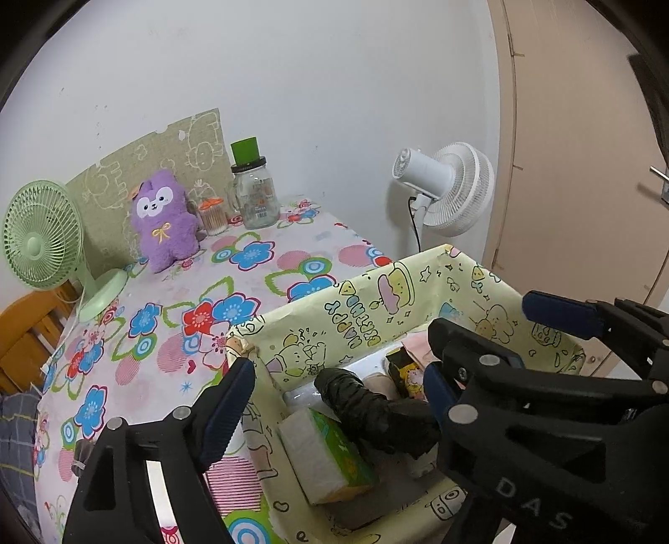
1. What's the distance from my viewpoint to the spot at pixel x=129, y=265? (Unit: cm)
49.7 centimetres, roughly.
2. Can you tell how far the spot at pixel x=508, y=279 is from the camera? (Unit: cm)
Roughly 106.9 centimetres.
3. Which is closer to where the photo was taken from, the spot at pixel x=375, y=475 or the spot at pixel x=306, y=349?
The spot at pixel x=375, y=475 is closer.
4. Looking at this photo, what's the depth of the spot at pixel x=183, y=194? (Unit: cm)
That's 44.7 centimetres.
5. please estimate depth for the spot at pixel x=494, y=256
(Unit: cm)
The spot at pixel x=494, y=256 sits about 109.3 centimetres away.
